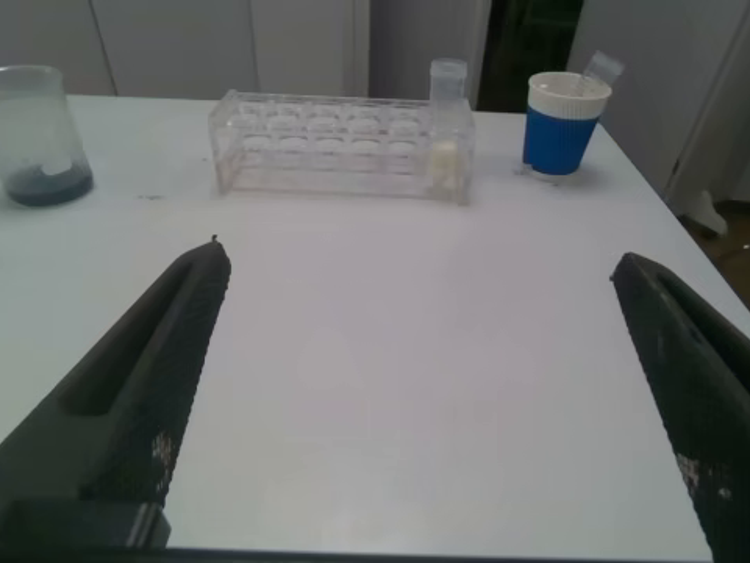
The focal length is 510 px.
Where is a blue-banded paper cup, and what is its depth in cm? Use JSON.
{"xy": [567, 96], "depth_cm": 46.2}
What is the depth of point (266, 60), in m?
1.289
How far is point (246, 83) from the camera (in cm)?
136.3
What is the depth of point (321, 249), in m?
0.417
